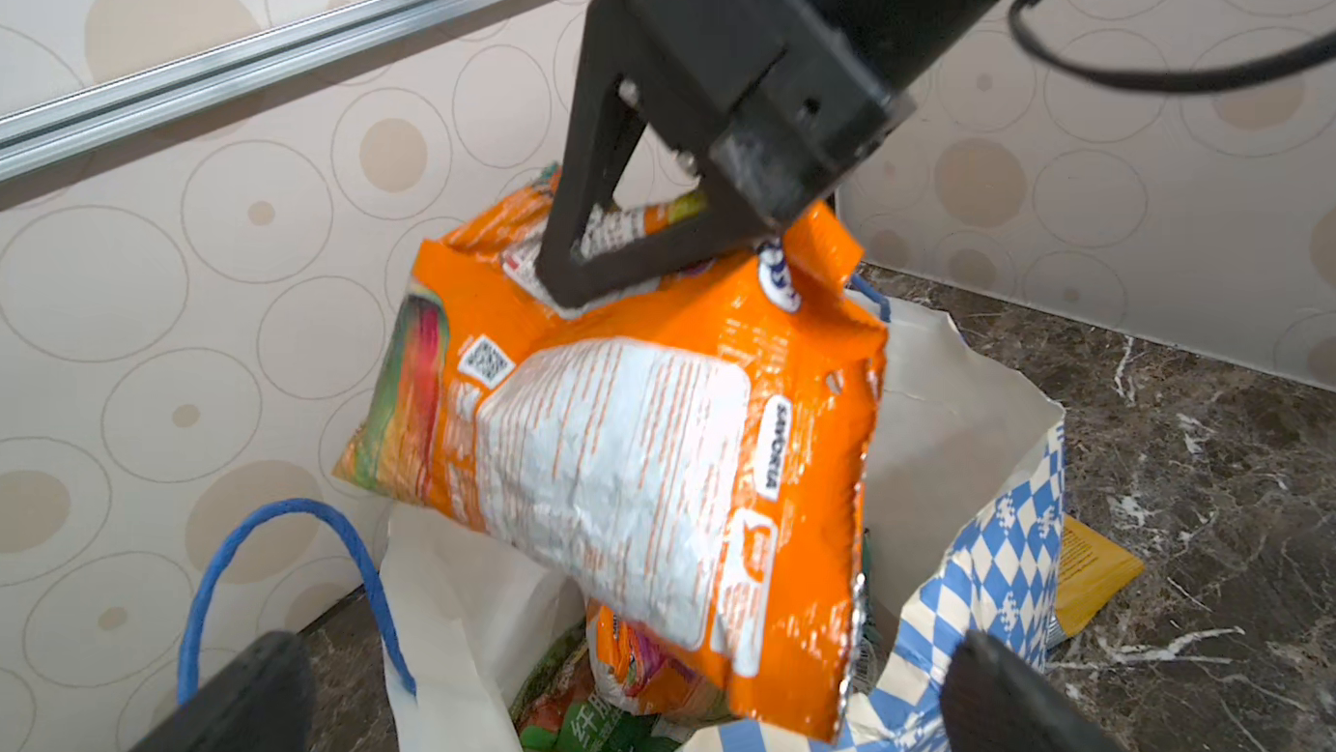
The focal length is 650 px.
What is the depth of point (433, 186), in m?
0.58
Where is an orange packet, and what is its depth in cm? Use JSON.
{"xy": [646, 431], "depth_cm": 14.3}
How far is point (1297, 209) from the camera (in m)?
0.56
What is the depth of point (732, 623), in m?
0.13
